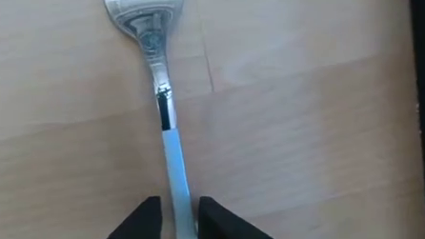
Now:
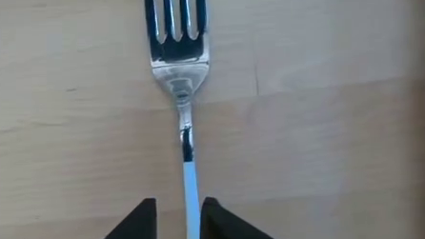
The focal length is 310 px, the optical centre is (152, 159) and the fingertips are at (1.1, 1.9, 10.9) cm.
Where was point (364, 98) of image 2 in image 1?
[335, 85]
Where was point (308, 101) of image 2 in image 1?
[272, 94]
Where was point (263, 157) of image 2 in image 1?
[228, 170]
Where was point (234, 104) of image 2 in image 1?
[188, 105]
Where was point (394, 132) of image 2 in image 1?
[371, 123]
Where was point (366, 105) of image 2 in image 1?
[338, 93]
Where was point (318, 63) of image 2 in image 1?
[279, 45]
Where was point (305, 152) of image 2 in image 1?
[276, 158]
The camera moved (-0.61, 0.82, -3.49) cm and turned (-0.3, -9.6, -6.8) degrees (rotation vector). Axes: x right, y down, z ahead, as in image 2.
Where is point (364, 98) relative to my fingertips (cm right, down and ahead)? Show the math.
Same point in image 1: (335, 85)
Lens distortion: small
Without the rotation = (335, 85) rotated by (0.3, 9.6, 6.8) degrees = (423, 102)
Shift in x = 423 - 364 = 59 px
Pixels from centre = 423 - 152 = 271 px
Depth = (focal length · move right - pixels from centre · move ahead) / shift = (310 · (-0.61) - 271 · (-3.49)) / 59 = (-189.1 - (-945.79)) / 59 = 756.69 / 59 = 12.8 cm
Right of the camera = (x - centre x) · depth / focal length = (364 - 152) · 12.8 / 310 = 8.8 cm
Down from the camera = (y - centre y) · depth / focal length = (98 - 159) · 12.8 / 310 = -2.5 cm
From the fingertips = (right, down, depth) - fingertips = (8.8, -2.5, 12.8) - (1.1, 1.9, 10.9) = (7.7, -4.4, 1.9) cm
Would the fingertips close on that exact spot? no
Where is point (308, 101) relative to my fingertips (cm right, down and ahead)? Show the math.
Same point in image 1: (272, 94)
Lens distortion: small
Without the rotation = (272, 94) rotated by (0.3, 9.6, 6.8) degrees = (344, 106)
Shift in x = 344 - 308 = 36 px
Pixels from centre = 344 - 152 = 192 px
Depth = (focal length · move right - pixels from centre · move ahead) / shift = (310 · (-0.61) - 192 · (-3.49)) / 36 = (-189.1 - (-670.08)) / 36 = 480.98 / 36 = 13.4 cm
Right of the camera = (x - centre x) · depth / focal length = (308 - 152) · 13.4 / 310 = 6.7 cm
Down from the camera = (y - centre y) · depth / focal length = (101 - 159) · 13.4 / 310 = -2.5 cm
From the fingertips = (right, down, depth) - fingertips = (6.7, -2.5, 13.4) - (1.1, 1.9, 10.9) = (5.6, -4.4, 2.5) cm
Would the fingertips close on that exact spot? no
